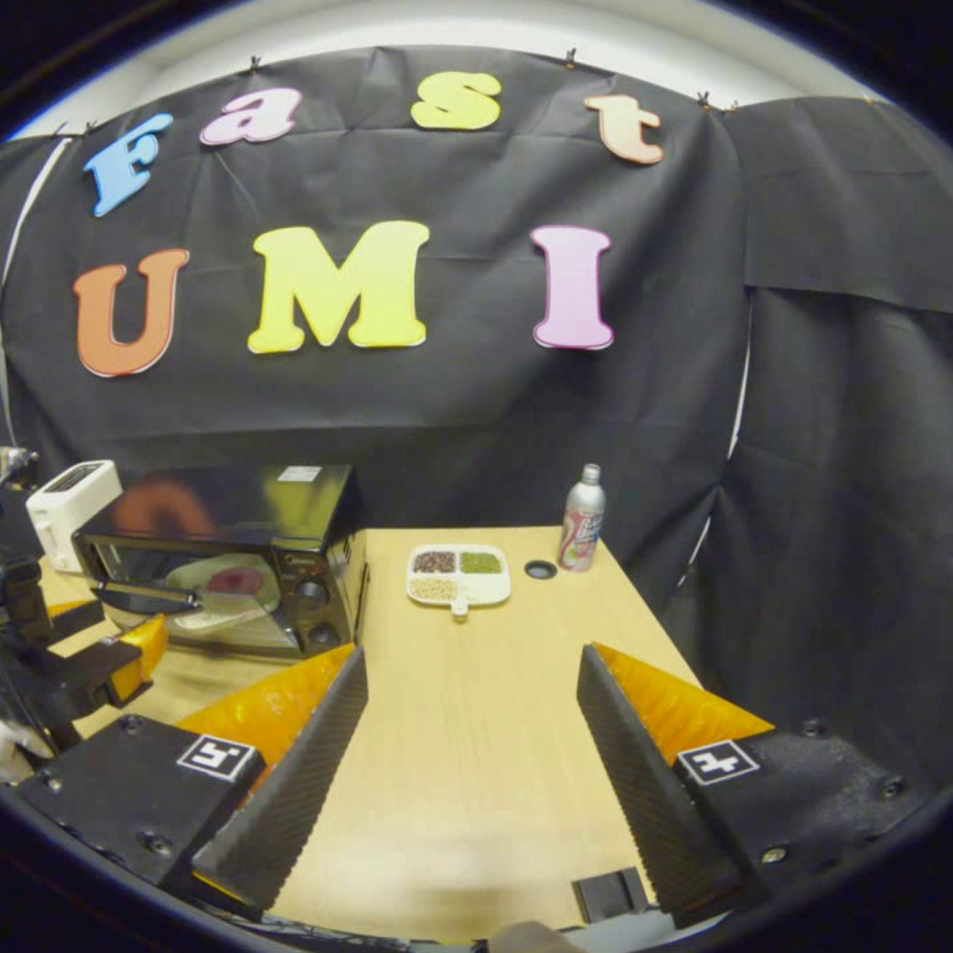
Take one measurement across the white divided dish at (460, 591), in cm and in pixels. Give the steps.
Real size ≈ 15.6 cm
Opposite edges: (405, 580), (509, 580)
Apparent size = 509 - 405 = 104 px
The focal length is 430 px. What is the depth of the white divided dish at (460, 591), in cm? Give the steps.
Depth = focal length * real size / apparent size = 430 * 15.6 / 104 = 64.5 cm
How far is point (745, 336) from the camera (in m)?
0.735
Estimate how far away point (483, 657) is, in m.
0.485
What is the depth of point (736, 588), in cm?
81.2
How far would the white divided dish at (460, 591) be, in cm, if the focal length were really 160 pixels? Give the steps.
Depth = focal length * real size / apparent size = 160 * 15.6 / 104 = 24.0 cm
